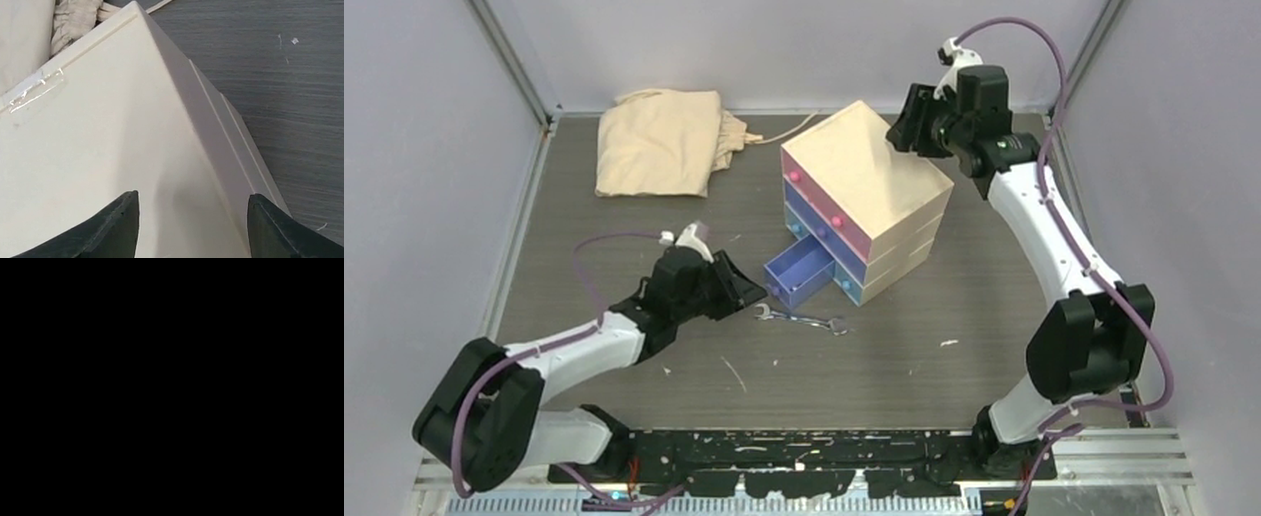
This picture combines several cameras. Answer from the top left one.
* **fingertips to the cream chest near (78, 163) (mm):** 74
